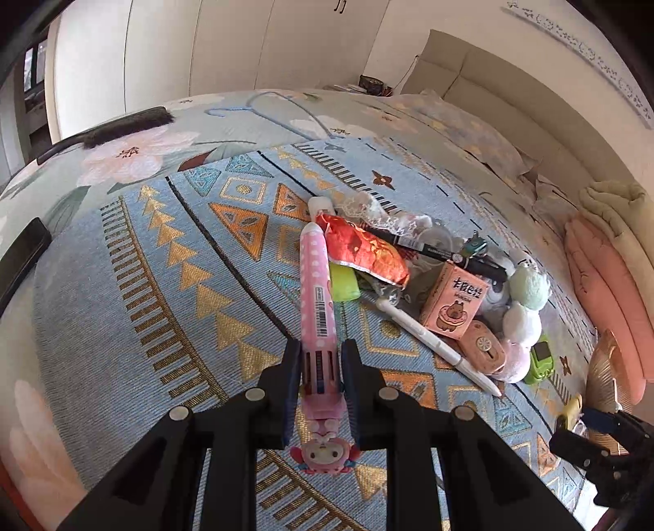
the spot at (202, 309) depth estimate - 0.158 meters
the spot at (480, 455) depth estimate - 0.045 meters
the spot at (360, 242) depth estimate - 0.163 meters
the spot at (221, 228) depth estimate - 0.205 meters
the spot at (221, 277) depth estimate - 0.177 meters
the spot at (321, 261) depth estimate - 0.141 meters
